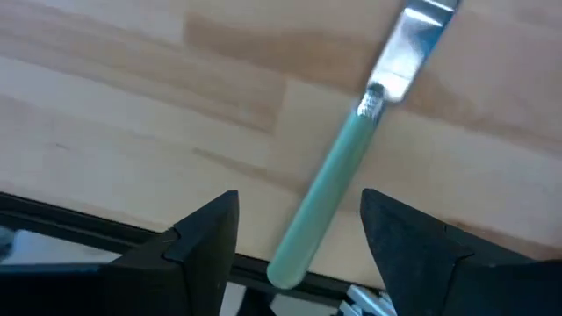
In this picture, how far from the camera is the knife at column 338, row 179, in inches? 5.6
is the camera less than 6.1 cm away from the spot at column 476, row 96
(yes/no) no
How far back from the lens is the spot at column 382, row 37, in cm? 12.3
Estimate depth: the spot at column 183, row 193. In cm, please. 15.6
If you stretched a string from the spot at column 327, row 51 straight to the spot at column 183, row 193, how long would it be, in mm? 104
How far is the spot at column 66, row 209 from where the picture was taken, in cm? 16.9
